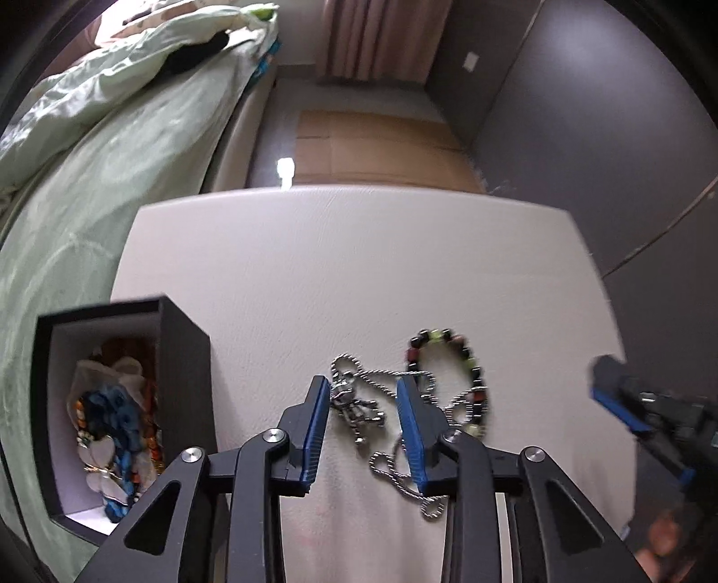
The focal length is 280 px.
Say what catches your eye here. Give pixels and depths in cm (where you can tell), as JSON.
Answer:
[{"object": "pale green quilt", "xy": [90, 157]}, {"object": "white table", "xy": [359, 269], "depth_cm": 17.3}, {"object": "small metal pendant", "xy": [359, 411], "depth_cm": 14.1}, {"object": "dark beaded bracelet", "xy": [471, 372]}, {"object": "open black jewelry box", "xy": [184, 359], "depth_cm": 10.2}, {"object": "silver ball chain", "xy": [395, 476]}]

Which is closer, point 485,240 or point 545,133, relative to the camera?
point 485,240

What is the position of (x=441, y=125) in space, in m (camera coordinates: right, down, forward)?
(0.373, -0.864, 1.027)

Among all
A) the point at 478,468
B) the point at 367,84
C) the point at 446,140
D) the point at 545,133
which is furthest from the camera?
the point at 367,84

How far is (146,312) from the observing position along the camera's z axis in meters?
0.091

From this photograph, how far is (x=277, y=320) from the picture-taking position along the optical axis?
0.502 ft

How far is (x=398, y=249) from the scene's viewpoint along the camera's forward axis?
0.600 feet

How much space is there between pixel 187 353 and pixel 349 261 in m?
0.111

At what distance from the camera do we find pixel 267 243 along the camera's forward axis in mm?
170

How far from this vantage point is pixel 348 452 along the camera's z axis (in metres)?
0.133

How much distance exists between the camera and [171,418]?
7.9 centimetres

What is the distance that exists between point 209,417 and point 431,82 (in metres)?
1.663

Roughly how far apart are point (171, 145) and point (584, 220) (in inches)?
31.82

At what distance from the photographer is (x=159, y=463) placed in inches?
3.60

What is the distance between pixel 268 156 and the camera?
801 millimetres

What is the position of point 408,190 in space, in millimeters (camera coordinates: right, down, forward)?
(38, -98, 206)

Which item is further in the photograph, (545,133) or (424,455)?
(545,133)

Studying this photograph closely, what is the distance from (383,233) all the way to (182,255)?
141 millimetres
